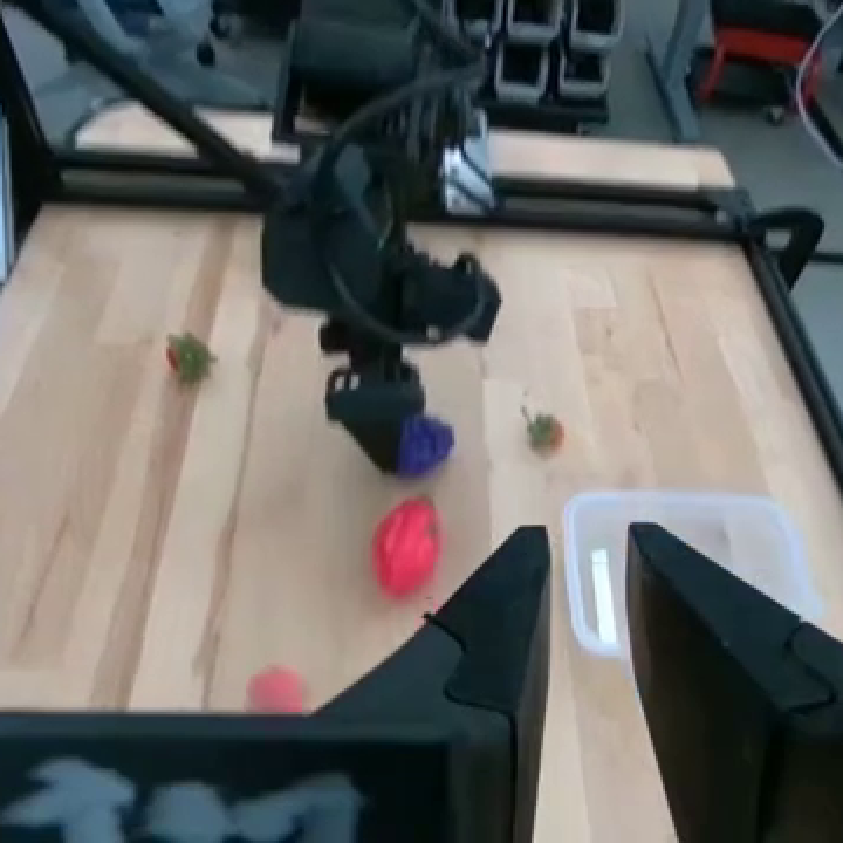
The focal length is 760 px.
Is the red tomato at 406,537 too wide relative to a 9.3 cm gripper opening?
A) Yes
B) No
B
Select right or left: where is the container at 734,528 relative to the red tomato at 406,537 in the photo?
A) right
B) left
A
